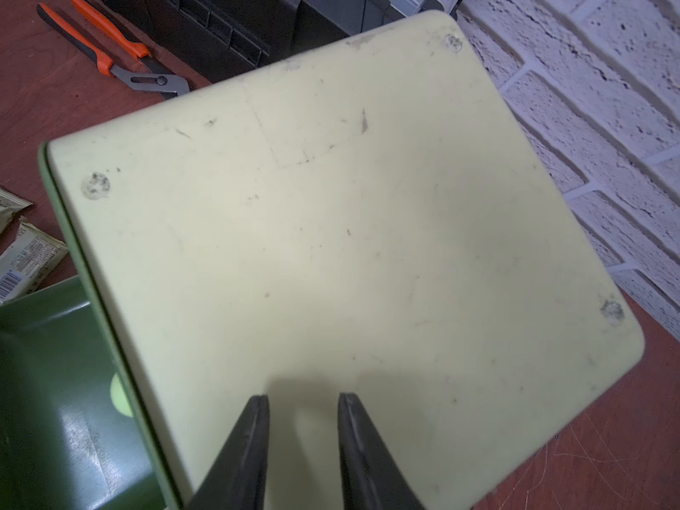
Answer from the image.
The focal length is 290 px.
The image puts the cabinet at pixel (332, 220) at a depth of 11.9 cm.
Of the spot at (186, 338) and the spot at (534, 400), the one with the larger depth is the spot at (534, 400).
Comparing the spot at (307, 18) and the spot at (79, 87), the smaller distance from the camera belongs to the spot at (307, 18).
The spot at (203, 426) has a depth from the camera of 8.9 cm.
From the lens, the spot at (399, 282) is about 12.2 cm away.
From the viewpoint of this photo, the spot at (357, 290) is 11.6 cm away.
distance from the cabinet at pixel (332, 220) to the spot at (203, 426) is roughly 8.3 cm
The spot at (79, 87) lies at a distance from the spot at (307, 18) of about 29.2 cm.
